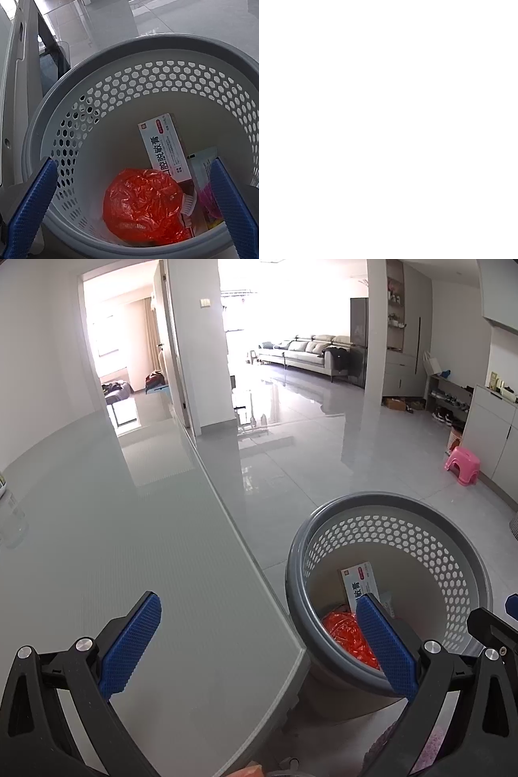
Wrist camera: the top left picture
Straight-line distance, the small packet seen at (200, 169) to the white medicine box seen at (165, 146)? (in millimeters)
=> 68
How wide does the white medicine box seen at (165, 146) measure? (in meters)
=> 0.050
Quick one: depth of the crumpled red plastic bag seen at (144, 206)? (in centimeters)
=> 30.6
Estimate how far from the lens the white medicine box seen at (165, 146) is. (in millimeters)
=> 353
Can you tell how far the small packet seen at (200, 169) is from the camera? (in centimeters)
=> 36.3
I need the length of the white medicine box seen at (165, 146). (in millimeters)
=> 95
